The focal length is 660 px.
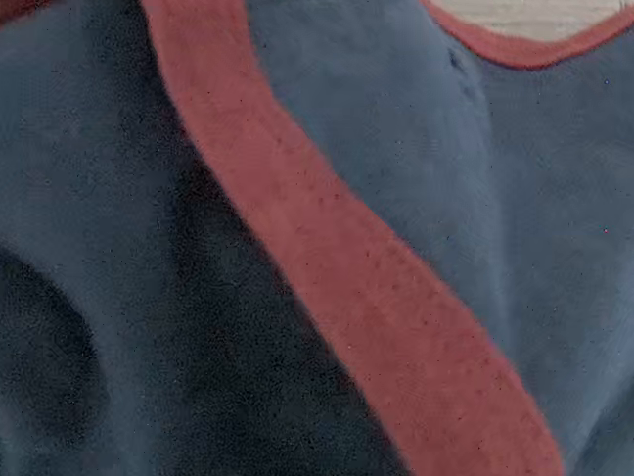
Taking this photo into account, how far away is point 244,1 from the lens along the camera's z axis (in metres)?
0.124

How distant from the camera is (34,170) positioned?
120mm

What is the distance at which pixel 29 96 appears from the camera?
0.123m

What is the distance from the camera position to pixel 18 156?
121 millimetres

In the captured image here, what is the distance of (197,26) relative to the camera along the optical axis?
0.383 ft

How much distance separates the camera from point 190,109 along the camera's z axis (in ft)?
0.359
